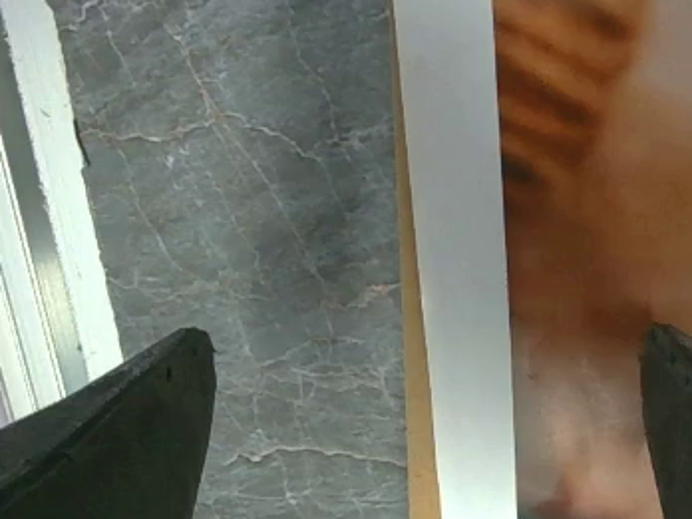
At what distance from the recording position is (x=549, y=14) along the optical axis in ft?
0.436

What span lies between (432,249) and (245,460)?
6.8cm

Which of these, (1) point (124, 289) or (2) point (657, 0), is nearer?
(2) point (657, 0)

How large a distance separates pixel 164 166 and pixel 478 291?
0.066 metres

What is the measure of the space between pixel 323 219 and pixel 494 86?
0.138 feet

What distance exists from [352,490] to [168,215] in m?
0.069

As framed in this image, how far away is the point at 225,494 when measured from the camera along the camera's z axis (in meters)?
0.196

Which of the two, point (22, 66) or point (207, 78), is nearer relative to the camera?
point (207, 78)

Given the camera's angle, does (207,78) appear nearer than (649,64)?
No

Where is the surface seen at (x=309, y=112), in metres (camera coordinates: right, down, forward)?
(-0.006, -0.027, 0.156)

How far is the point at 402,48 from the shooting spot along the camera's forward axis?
0.145 metres

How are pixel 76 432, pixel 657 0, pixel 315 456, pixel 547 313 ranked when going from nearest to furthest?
pixel 76 432, pixel 657 0, pixel 547 313, pixel 315 456

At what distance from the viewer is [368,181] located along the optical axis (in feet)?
0.515

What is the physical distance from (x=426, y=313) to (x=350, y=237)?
2.0 centimetres

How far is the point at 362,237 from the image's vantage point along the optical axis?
0.161m

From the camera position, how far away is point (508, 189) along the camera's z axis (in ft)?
0.477

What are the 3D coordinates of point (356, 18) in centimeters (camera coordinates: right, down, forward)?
(0.2, -4.1, 14.7)

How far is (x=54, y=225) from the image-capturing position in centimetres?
20.8

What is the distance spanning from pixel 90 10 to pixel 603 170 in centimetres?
9.9

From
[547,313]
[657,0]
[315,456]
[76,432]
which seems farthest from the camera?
[315,456]

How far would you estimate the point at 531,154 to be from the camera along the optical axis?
0.142 metres

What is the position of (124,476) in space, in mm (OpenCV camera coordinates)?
(-27, 26, 109)

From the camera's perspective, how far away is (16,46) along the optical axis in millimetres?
192
